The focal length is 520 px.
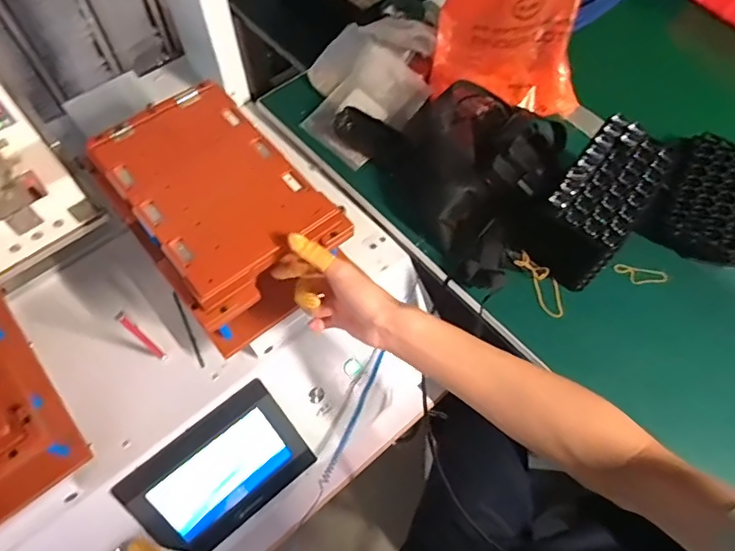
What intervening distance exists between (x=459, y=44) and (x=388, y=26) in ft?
0.365

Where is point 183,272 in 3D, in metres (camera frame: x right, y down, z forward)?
(-0.178, -0.003, 0.501)

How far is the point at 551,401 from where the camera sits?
17.95 inches

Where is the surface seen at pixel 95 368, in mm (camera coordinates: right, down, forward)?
(-334, 114, 635)

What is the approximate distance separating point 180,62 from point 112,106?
14.3cm

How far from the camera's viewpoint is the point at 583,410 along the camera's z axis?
455mm

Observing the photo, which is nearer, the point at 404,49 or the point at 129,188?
the point at 129,188

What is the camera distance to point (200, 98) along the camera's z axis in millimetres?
605

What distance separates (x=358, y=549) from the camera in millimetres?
1140

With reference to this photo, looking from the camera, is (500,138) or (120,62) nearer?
(500,138)

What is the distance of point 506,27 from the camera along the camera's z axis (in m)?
0.705

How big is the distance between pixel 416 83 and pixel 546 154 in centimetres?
22.3

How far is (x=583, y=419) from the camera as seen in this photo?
449 mm

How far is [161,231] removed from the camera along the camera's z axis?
1.729ft

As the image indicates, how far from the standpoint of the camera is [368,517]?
1.154m

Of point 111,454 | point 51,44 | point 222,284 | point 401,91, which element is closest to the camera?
point 222,284

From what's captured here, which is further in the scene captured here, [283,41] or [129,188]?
[283,41]

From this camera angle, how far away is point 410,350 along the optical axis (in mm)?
496

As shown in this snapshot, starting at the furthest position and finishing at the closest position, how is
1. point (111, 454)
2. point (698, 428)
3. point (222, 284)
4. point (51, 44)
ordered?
point (51, 44) > point (698, 428) > point (111, 454) > point (222, 284)

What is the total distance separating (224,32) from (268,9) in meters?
0.622

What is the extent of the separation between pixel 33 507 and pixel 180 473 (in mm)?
302

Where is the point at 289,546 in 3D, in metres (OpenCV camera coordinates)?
(-0.171, 0.597, 1.138)

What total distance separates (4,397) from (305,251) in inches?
12.13
